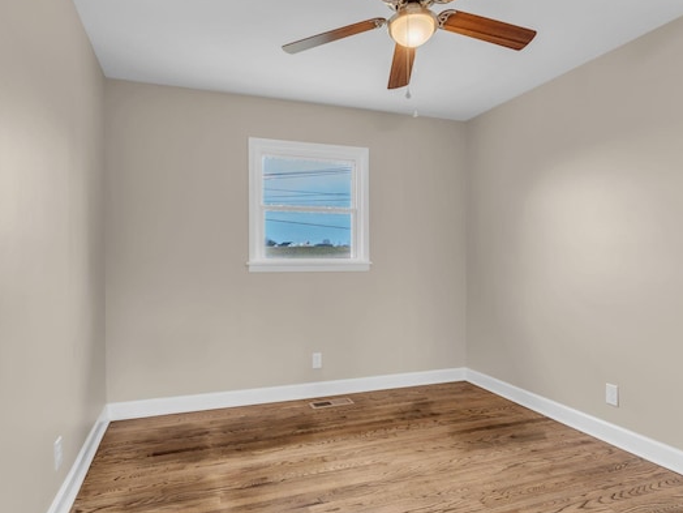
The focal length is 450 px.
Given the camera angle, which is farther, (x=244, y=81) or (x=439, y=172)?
(x=439, y=172)

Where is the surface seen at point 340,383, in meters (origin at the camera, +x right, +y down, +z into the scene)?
(-0.01, 1.12, 3.95)

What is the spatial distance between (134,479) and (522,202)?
10.9 ft

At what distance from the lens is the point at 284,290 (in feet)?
12.5

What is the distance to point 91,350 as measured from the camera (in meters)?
2.83

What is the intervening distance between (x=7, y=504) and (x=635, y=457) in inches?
124

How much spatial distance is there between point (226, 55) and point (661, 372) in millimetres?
3332

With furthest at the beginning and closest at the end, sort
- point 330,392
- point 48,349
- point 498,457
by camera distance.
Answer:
point 330,392 → point 498,457 → point 48,349

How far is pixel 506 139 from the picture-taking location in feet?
12.6

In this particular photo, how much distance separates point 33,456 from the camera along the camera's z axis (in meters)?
1.69

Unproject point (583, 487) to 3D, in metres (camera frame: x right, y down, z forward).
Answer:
(1.28, 1.22, 2.34)

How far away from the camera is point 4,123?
1441 mm

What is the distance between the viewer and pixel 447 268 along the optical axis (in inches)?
171

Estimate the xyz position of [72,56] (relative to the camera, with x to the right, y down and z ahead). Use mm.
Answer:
(-1393, -1032, 2337)

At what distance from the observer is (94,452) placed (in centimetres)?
276

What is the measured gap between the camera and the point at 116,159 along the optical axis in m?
3.37

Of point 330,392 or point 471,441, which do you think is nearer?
point 471,441

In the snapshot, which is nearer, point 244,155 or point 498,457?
point 498,457

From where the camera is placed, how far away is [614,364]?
2.87 metres

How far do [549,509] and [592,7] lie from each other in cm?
260

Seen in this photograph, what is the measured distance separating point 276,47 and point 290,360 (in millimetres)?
2410

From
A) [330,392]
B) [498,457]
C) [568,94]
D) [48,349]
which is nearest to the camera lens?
[48,349]

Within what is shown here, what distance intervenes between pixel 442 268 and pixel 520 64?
1.91 metres
